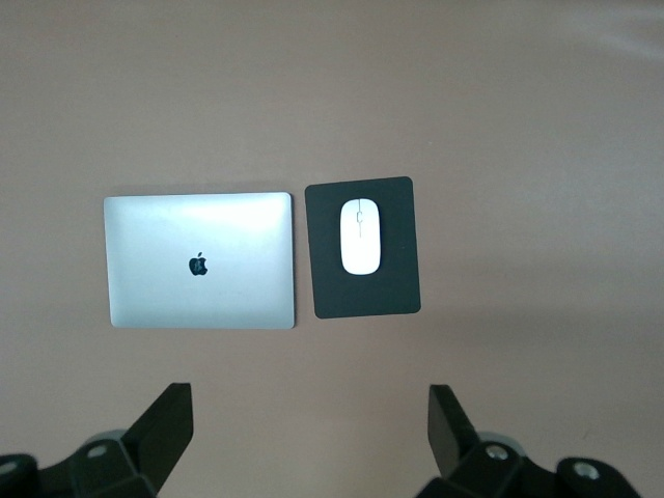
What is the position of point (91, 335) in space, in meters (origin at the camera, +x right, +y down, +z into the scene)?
(-0.404, 0.136, 0.662)

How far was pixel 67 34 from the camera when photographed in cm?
62.9

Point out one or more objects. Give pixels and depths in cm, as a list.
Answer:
- mouse [360, 237]: 60.0 cm

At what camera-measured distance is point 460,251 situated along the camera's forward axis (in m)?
0.606

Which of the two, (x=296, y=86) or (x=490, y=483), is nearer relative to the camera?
(x=490, y=483)

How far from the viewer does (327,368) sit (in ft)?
2.083

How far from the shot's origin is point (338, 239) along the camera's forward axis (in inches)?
24.32

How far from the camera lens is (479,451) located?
10.7 centimetres

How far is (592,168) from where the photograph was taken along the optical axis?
58.3 centimetres

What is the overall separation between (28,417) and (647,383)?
39.38 inches

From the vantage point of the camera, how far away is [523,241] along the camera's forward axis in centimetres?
59.8

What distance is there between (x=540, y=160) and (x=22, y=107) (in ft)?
2.668

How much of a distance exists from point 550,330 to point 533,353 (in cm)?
4.3

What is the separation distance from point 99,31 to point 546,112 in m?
0.694

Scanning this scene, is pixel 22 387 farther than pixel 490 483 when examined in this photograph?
Yes

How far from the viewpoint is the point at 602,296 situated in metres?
0.595

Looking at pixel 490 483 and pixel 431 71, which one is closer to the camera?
pixel 490 483

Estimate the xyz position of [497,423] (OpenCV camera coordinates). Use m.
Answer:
(0.252, 0.265, 0.621)
